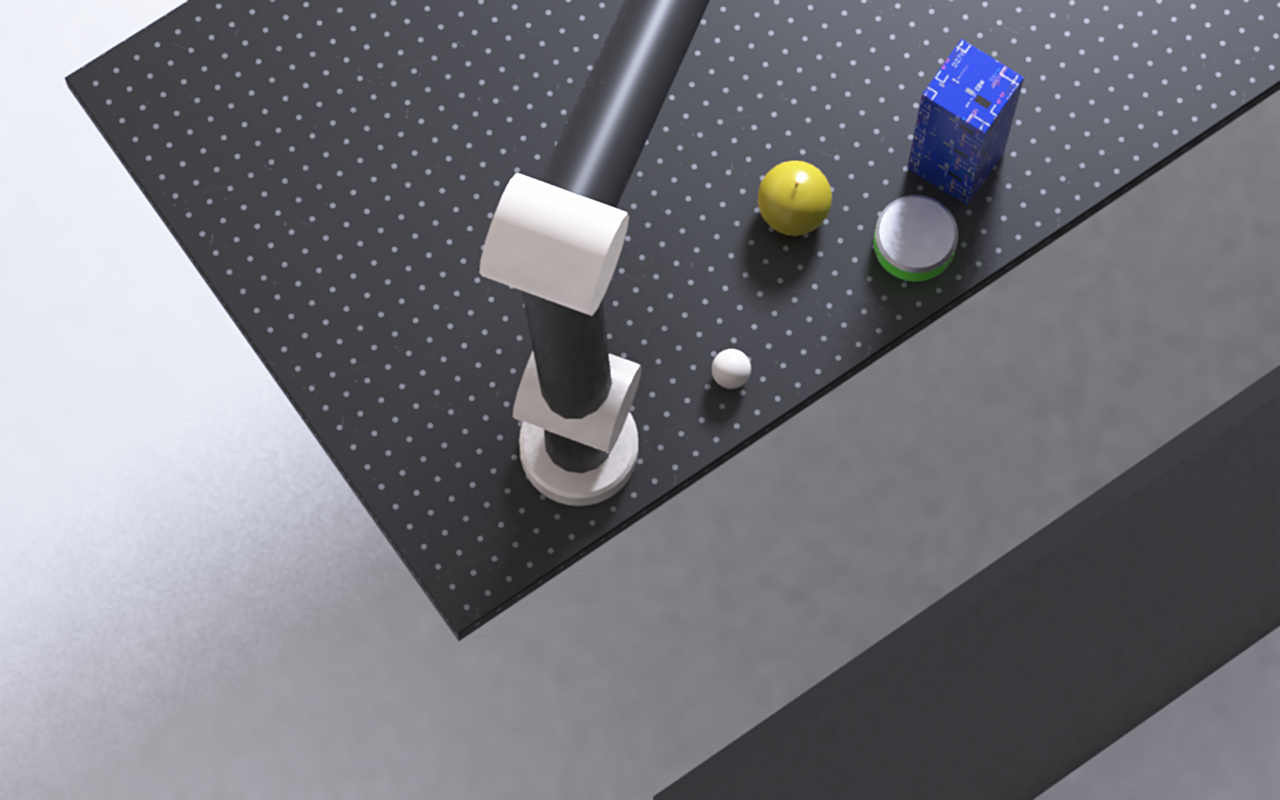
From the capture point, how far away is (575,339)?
133.23 inches

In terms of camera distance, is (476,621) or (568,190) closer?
(568,190)

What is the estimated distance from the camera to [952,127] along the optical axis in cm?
382.3

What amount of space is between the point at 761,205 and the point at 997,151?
251 mm

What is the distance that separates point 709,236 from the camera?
396.7 cm

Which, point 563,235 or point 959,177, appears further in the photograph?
point 959,177

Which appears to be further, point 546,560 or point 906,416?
point 906,416

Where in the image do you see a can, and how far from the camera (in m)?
(915, 238), 3.931 m

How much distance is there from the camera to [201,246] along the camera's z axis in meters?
3.96

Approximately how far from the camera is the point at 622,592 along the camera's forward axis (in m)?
4.82

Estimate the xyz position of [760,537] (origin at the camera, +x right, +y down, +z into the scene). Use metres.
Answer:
(0.152, 0.174, 4.840)

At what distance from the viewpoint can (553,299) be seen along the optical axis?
319.2 centimetres

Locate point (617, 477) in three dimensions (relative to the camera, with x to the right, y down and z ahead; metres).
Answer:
(-0.023, 0.078, 3.851)

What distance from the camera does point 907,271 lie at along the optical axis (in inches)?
154.49

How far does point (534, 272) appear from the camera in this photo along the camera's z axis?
3.17 m

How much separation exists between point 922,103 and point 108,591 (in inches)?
58.13

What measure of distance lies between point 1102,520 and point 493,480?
80.8 centimetres

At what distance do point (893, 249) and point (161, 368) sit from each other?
1315 mm
